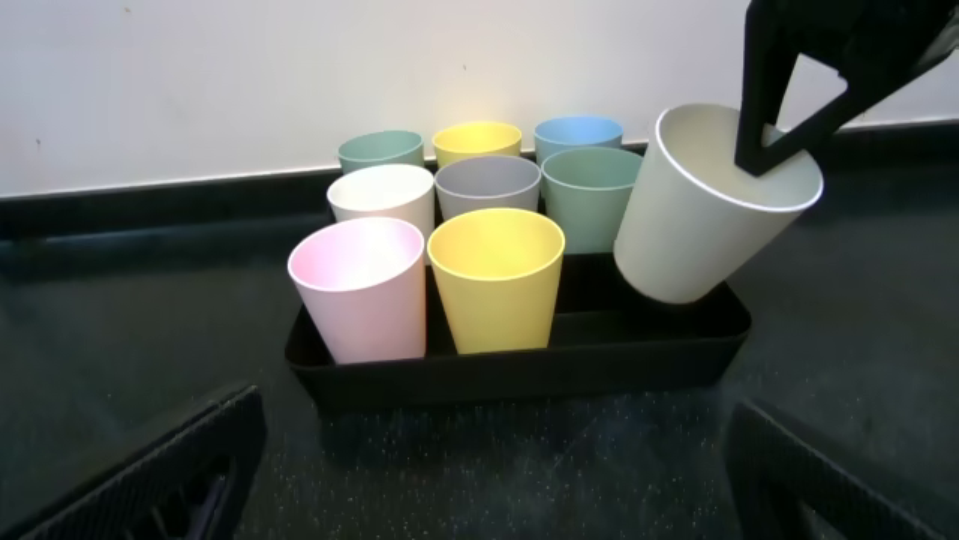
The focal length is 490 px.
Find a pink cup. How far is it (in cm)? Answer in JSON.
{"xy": [354, 267], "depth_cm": 29.5}
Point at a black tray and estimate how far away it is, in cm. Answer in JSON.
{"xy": [631, 344], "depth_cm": 25.7}
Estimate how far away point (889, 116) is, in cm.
47.4
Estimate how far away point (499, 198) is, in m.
0.312
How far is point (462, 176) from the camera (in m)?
0.371
